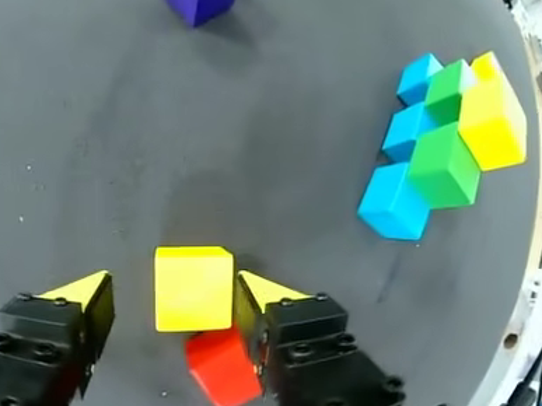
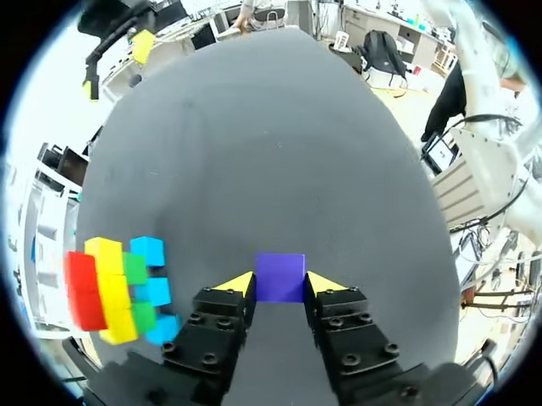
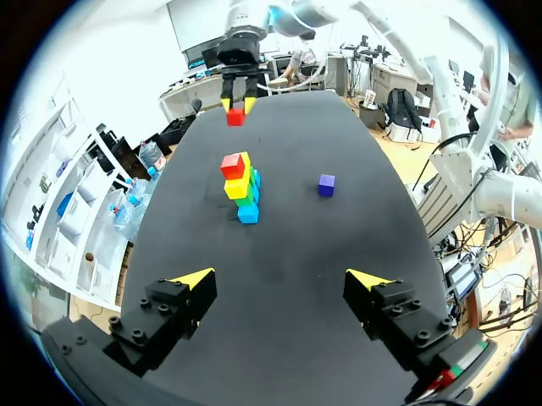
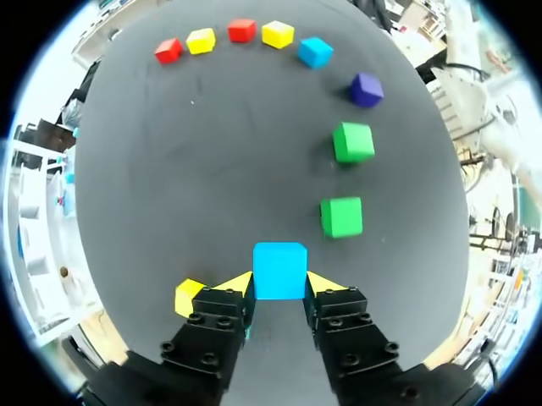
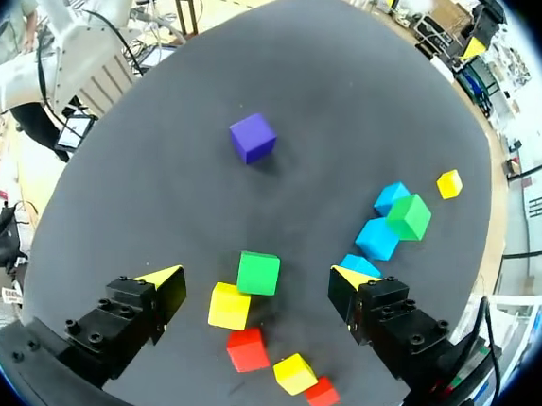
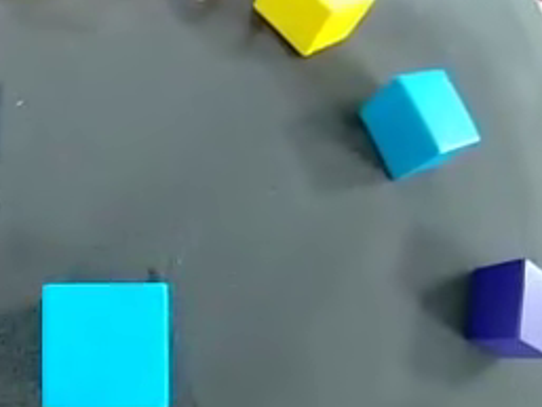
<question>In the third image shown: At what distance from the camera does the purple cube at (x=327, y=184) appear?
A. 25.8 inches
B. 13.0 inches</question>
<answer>B</answer>
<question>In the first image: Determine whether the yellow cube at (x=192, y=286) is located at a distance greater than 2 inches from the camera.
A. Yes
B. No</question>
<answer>A</answer>
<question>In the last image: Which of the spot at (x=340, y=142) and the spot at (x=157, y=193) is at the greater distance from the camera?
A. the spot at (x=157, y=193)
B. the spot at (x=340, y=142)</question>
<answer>B</answer>
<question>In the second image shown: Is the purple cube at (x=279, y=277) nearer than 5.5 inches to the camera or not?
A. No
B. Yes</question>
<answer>B</answer>
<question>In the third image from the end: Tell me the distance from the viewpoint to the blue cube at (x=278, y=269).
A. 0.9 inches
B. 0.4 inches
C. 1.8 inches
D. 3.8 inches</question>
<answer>D</answer>
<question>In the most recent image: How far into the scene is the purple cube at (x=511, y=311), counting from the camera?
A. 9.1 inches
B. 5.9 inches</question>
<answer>B</answer>
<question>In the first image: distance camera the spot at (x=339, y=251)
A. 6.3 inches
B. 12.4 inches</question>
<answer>A</answer>
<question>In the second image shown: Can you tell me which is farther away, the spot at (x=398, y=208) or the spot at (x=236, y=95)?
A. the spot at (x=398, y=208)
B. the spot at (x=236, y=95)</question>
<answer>B</answer>
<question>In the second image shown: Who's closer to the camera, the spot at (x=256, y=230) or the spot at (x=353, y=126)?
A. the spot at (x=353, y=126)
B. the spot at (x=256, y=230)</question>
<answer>B</answer>
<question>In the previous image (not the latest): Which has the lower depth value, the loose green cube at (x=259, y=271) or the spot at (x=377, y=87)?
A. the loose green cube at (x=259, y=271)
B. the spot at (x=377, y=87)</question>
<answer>A</answer>
